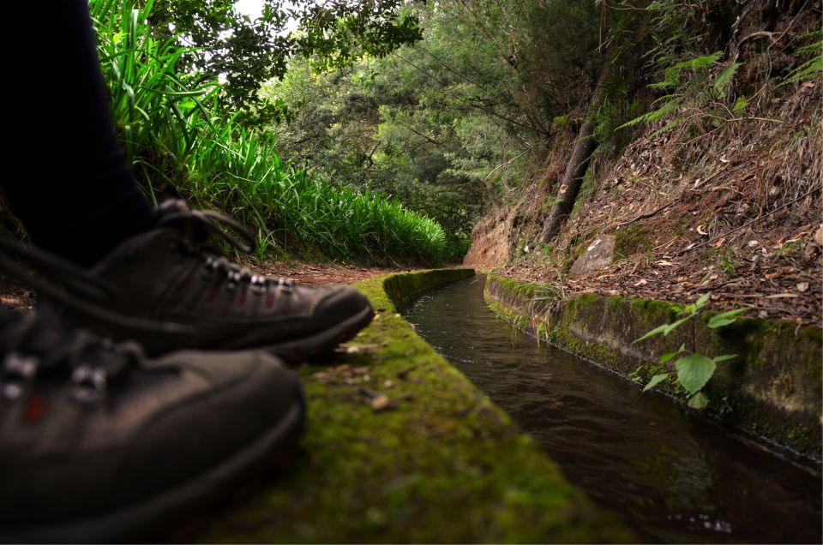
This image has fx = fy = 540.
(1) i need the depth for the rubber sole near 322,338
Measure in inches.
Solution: 22.0
